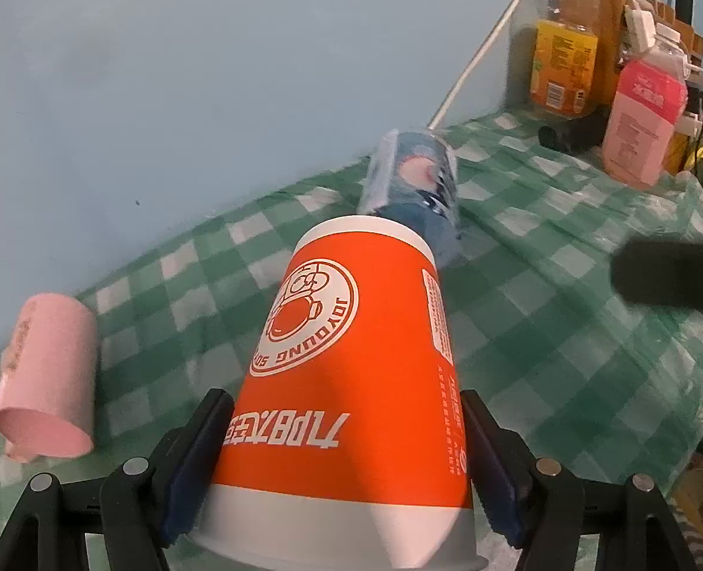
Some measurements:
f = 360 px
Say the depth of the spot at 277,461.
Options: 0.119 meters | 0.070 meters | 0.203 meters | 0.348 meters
0.070 meters
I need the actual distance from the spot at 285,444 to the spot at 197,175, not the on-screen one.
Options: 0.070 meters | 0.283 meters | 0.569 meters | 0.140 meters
0.283 meters
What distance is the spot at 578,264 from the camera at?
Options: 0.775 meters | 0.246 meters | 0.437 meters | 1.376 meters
0.246 meters
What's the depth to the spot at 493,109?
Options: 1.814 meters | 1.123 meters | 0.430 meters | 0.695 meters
0.430 meters
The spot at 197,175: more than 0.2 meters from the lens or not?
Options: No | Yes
Yes
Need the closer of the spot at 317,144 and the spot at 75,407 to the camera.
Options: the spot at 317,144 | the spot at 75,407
the spot at 75,407
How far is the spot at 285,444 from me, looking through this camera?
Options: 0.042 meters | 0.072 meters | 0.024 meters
0.072 meters
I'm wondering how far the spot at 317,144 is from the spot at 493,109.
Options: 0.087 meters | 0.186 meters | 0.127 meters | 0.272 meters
0.272 meters
